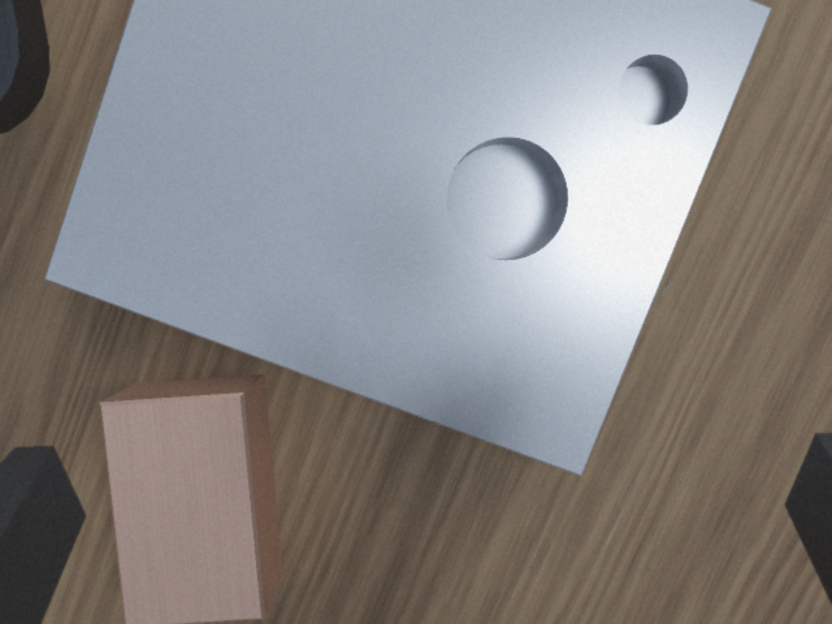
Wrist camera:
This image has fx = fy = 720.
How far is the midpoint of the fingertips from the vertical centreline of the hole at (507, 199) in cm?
4.4
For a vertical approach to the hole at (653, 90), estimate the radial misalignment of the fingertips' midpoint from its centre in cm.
8.5
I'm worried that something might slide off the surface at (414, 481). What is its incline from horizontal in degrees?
0
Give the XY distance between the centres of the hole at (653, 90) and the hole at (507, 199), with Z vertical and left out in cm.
4.3
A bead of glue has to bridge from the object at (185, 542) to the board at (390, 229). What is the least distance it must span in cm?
0.8
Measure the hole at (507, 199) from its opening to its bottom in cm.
1.4
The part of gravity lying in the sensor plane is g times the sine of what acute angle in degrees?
6
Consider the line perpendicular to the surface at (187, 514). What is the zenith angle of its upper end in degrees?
0
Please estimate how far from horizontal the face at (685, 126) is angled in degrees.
0
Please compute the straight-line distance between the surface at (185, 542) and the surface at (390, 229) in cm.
9.3
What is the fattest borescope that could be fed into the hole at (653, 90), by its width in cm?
1.7
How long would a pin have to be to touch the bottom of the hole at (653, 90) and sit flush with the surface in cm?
1.2
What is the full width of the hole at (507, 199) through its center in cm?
3.0
